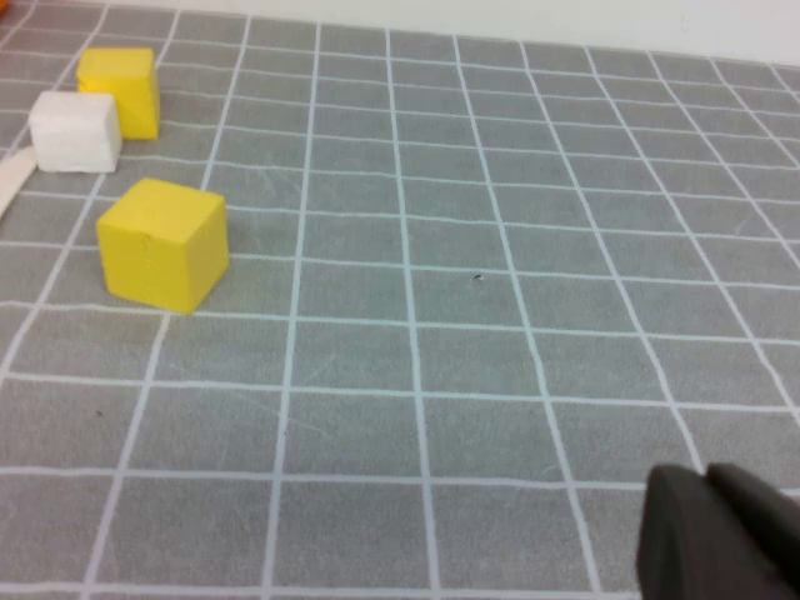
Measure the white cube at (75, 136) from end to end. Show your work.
Actual size ≈ 3.8 cm
Edges: (75, 93), (75, 171)
Size in pixels = 171 − 93 = 78 px
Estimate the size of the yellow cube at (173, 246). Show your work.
Actual size ≈ 5.3 cm
Edges: (98, 229), (228, 260)
Size in pixels = √((228 − 98)² + (260 − 229)²) = 134 px
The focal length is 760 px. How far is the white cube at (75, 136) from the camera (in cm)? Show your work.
Distance = focal length × actual size / size in pixels = 760 × 3.8 / 78 = 37.0 cm
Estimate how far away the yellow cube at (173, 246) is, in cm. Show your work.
Distance = focal length × actual size / size in pixels = 760 × 5.3 / 134 = 30.1 cm
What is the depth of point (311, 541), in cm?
22.9
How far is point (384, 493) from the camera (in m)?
0.245
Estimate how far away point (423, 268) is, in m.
0.339
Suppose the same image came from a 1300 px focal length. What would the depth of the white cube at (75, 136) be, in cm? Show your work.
Distance = focal length × actual size / size in pixels = 1300 × 3.8 / 78 = 63.3 cm
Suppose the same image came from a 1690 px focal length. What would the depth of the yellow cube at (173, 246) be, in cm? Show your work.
Distance = focal length × actual size / size in pixels = 1690 × 5.3 / 134 = 66.8 cm
